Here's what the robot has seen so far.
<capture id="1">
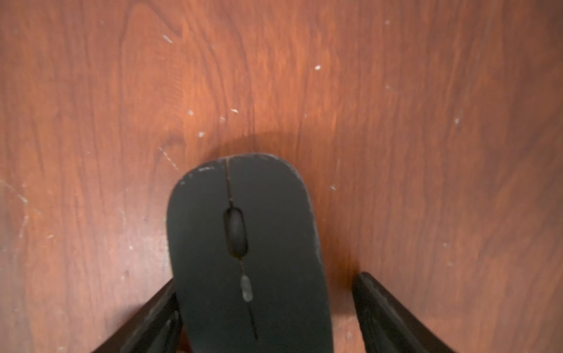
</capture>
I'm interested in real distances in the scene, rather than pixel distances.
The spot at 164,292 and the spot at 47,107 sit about nine centimetres from each other.
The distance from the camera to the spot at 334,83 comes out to eight centimetres.
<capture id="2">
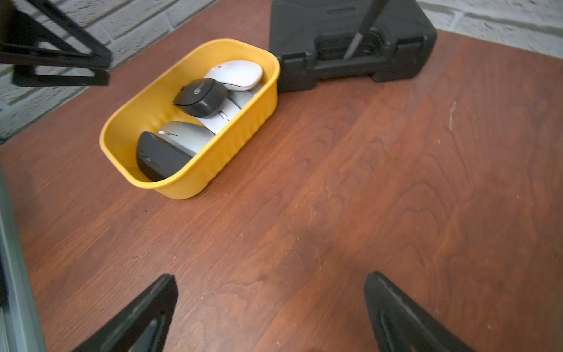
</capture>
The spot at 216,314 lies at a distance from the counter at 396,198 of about twenty-three centimetres.
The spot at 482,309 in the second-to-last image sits ten centimetres from the camera.
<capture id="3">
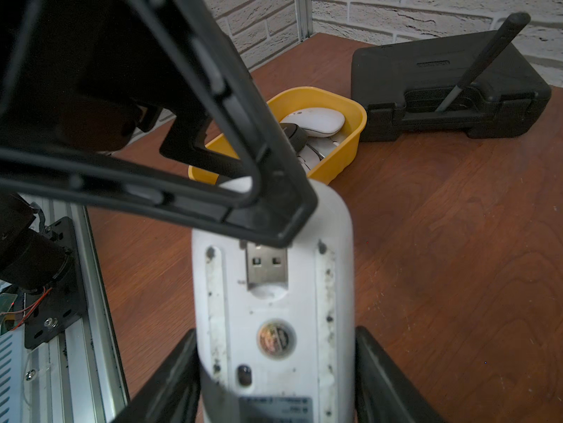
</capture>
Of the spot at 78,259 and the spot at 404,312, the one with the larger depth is the spot at 78,259.
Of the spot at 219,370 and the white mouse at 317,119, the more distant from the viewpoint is the white mouse at 317,119.
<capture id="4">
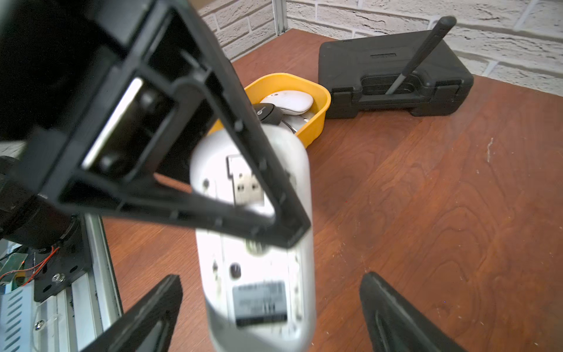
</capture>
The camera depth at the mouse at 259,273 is eight centimetres.
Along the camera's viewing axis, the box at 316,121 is thirty-two centimetres out.
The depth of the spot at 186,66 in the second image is thirty-two centimetres.
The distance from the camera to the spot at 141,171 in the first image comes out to nine centimetres.
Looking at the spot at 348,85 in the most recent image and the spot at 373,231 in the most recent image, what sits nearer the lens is the spot at 373,231 in the most recent image.
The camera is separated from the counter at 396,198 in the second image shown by twenty-three centimetres.
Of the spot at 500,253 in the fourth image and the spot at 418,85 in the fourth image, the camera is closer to the spot at 500,253 in the fourth image.
